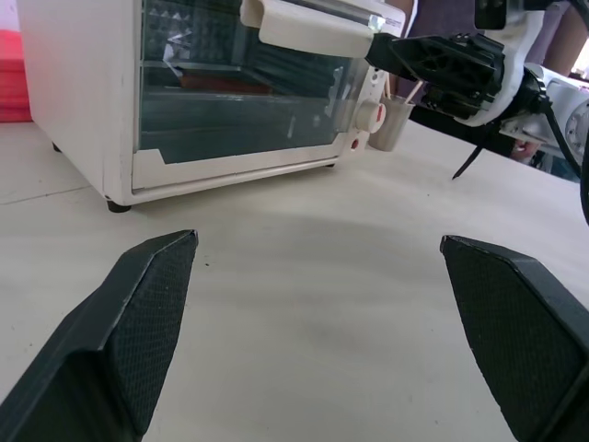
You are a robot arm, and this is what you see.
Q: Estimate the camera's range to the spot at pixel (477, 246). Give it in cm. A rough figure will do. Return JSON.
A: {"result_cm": 9}
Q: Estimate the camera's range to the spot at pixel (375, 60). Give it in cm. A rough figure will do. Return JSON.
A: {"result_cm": 30}
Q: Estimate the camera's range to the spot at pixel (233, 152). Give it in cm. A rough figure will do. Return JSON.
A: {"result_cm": 32}
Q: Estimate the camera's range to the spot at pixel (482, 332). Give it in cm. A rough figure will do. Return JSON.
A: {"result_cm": 8}
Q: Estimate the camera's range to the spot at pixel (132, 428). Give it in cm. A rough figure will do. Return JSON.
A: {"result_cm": 7}
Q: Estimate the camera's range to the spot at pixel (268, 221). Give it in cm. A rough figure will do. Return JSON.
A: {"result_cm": 34}
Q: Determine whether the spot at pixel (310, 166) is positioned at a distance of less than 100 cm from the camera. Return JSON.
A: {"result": true}
